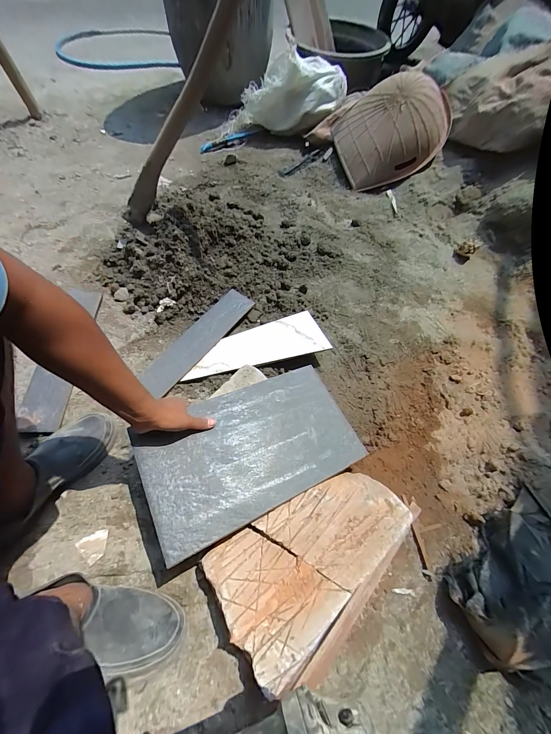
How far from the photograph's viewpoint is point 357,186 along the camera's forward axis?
1.229 m

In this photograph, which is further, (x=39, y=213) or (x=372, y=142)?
(x=372, y=142)

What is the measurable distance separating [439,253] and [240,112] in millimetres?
1098

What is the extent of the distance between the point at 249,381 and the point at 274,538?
30.1cm

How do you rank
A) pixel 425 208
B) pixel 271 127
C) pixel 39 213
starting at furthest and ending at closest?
pixel 271 127
pixel 425 208
pixel 39 213

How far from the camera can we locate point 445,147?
3.909 ft

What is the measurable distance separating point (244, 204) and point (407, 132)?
2.203 feet

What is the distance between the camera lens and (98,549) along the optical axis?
0.514 meters

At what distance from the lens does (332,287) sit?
3.082 feet

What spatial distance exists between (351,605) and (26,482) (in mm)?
584

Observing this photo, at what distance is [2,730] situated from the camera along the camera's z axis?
14.5cm

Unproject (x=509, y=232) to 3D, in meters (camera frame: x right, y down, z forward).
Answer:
(0.848, -0.489, 1.059)

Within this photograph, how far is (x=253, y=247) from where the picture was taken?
906 millimetres

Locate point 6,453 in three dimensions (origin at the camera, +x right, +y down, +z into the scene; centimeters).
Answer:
(-41.7, 13.4, 45.3)

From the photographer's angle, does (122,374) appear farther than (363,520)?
No

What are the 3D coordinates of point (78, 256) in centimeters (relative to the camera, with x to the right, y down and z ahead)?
(-60.8, -34.0, 90.1)

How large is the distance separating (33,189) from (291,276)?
3.361ft

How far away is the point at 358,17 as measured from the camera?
1.698 m

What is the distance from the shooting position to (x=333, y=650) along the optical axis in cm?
46.9

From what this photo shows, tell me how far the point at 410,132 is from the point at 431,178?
0.615ft

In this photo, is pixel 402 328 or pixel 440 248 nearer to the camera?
pixel 402 328

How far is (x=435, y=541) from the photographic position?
0.581 meters

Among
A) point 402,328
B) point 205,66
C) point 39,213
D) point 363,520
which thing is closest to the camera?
point 363,520
